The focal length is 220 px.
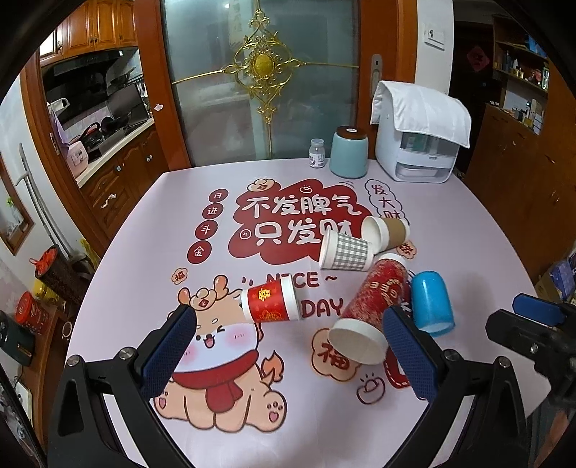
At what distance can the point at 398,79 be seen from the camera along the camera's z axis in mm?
495

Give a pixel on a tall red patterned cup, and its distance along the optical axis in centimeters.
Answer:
(370, 309), 26.0 centimeters

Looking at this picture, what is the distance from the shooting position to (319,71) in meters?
0.531

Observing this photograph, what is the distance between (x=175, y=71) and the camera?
487 millimetres

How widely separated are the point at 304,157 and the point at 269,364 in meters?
0.698

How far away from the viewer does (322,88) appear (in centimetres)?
57.6

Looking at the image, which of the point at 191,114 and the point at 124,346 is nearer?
the point at 124,346

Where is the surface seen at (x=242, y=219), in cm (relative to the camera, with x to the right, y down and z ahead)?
(-10.4, -5.7, 51.2)

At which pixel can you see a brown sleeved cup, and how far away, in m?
(387, 231), 0.382 m

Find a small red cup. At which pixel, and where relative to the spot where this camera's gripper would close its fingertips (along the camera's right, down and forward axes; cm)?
(270, 301), offset (-2.2, 4.6, 17.1)

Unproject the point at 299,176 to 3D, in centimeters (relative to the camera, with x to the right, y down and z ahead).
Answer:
(3.9, -19.8, 63.2)

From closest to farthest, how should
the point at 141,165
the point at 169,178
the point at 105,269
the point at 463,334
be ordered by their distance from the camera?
the point at 463,334 < the point at 105,269 < the point at 169,178 < the point at 141,165

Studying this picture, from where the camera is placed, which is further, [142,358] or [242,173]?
[242,173]

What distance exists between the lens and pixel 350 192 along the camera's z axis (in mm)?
570

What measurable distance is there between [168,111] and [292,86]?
0.420m

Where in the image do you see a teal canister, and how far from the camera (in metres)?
(348, 153), 0.558 metres

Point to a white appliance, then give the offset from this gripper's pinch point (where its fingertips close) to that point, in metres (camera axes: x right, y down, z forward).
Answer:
(421,158), offset (0.393, -0.284, 0.393)

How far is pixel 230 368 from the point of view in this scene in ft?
0.943

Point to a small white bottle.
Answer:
[317, 153]

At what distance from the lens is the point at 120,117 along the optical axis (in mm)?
1325

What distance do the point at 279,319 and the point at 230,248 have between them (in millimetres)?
204

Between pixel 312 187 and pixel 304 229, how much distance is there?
173mm

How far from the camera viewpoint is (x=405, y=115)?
0.431 meters
